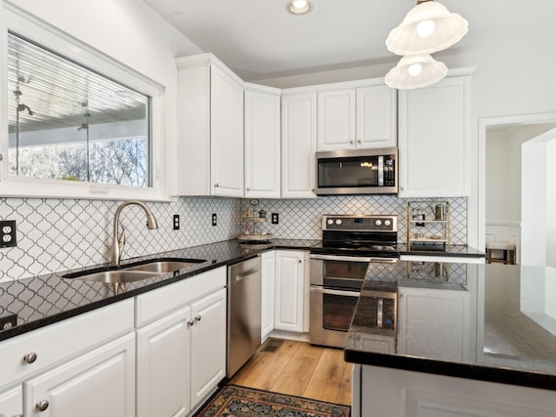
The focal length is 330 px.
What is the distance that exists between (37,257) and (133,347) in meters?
0.68

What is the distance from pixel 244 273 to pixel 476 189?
2283 mm

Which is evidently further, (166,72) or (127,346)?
(166,72)

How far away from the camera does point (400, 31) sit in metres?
1.43

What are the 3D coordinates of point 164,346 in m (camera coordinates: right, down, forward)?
(-0.56, 0.68, 1.61)

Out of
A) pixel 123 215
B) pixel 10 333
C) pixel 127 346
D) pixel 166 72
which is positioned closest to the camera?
pixel 10 333

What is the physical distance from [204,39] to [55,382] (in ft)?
8.81

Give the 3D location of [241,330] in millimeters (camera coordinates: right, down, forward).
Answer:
(-267, 901, 2407)

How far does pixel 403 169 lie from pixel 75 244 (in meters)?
2.55

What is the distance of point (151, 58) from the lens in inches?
92.8

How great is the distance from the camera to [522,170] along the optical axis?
5.13 m

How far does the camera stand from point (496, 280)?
1360mm

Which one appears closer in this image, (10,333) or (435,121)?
(10,333)

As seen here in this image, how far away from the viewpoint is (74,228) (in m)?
1.80

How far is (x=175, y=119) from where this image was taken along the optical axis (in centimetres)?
261

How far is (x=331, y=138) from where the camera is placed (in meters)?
3.12

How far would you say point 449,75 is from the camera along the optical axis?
280 cm

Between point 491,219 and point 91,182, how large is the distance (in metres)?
6.31

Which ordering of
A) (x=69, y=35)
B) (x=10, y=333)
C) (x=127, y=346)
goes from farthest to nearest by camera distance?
(x=69, y=35) → (x=127, y=346) → (x=10, y=333)

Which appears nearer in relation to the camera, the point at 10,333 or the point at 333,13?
the point at 10,333

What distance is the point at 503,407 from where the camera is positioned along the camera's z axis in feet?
2.20

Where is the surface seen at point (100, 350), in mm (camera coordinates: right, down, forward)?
(-681, 542, 1255)

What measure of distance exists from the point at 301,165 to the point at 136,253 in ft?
5.65
